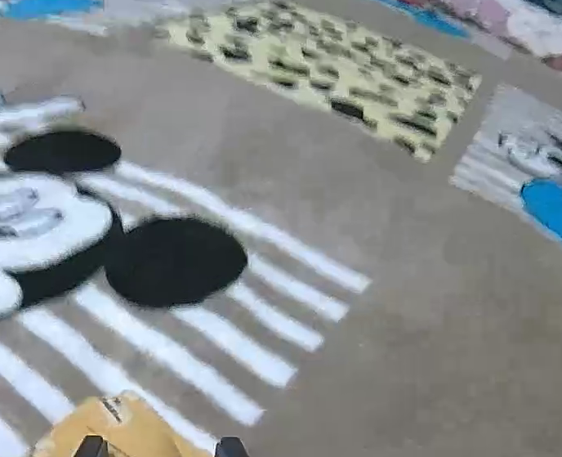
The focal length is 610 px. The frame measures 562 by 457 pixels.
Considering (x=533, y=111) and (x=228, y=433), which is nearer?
(x=228, y=433)

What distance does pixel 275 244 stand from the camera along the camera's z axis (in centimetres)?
28.8

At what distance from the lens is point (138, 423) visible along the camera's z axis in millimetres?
151

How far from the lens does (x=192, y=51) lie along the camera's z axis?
49.4 cm

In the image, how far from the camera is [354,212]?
332mm

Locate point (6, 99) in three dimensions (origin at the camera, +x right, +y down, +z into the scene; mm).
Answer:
(-174, -88, 363)

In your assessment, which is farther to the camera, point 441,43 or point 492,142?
point 441,43

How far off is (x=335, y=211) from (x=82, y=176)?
13.4 centimetres

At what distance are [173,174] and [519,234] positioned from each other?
0.712 ft

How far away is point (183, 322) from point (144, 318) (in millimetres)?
15

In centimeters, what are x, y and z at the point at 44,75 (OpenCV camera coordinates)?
(-16.3, -11.3, 40.2)

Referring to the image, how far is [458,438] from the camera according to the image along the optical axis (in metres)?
0.219

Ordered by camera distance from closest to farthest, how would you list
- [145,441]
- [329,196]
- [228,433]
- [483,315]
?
1. [145,441]
2. [228,433]
3. [483,315]
4. [329,196]

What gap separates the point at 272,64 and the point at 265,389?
35.3 centimetres

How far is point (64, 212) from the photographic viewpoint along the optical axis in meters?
0.272

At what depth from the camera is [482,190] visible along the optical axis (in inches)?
15.95

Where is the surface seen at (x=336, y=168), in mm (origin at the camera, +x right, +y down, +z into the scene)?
(35, -37, 373)

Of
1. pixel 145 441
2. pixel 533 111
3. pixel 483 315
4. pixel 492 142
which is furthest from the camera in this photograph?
pixel 533 111

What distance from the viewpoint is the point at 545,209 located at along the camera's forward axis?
413mm

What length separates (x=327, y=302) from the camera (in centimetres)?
26.2

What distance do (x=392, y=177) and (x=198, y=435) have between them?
237 mm

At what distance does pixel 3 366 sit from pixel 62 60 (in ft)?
1.013

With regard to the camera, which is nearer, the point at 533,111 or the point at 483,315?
the point at 483,315
